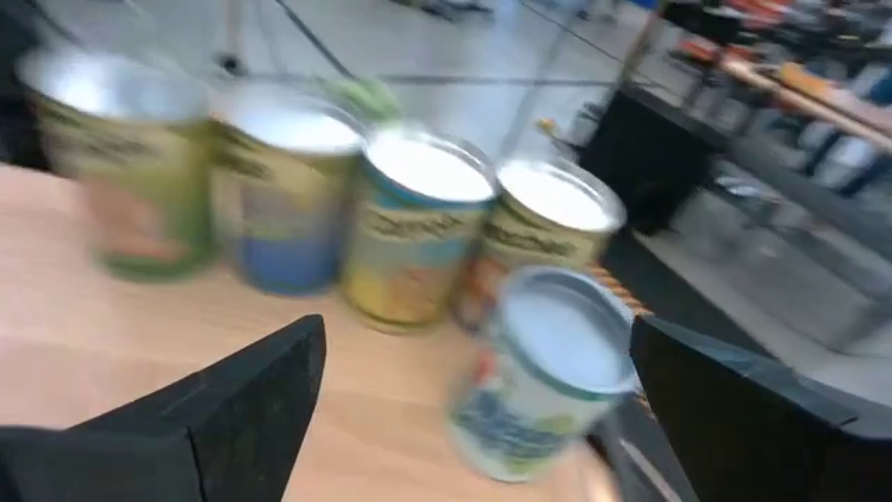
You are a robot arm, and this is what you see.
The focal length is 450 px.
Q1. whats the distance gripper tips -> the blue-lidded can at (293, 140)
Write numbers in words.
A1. one hundred forty-three millimetres

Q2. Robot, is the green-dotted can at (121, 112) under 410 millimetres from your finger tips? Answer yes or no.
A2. yes

